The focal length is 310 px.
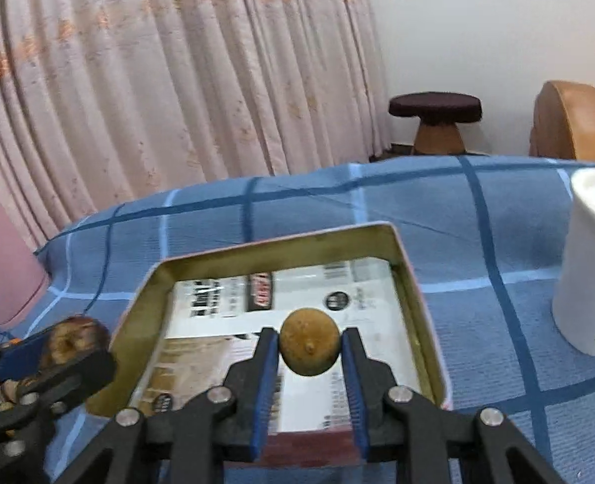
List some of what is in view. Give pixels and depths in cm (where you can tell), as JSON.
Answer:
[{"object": "soft checked cloth", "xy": [515, 368], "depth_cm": 13.6}, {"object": "dull brassy metal tin", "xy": [408, 279]}]

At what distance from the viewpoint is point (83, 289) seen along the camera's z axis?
334 millimetres

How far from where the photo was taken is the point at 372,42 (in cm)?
188.8

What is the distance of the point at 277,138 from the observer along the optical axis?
1.469m

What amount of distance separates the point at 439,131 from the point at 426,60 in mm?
707

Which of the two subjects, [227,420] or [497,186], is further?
[497,186]

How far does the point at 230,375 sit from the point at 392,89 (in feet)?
8.386

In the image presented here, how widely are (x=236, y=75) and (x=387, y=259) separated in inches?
51.27

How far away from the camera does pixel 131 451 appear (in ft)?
0.168

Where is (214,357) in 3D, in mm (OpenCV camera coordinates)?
(-61, 83, 204)

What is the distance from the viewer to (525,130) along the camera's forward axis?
165.8 cm

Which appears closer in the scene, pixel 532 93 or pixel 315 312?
pixel 315 312

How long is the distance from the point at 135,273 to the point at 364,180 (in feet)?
0.876

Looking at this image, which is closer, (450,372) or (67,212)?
(450,372)

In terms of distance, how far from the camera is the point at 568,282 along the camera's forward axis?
13.5cm

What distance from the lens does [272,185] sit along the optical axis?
11.69 inches

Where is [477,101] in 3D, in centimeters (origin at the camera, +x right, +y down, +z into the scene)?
(108.7, -88.4, 149.1)

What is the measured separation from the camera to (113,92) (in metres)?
0.883
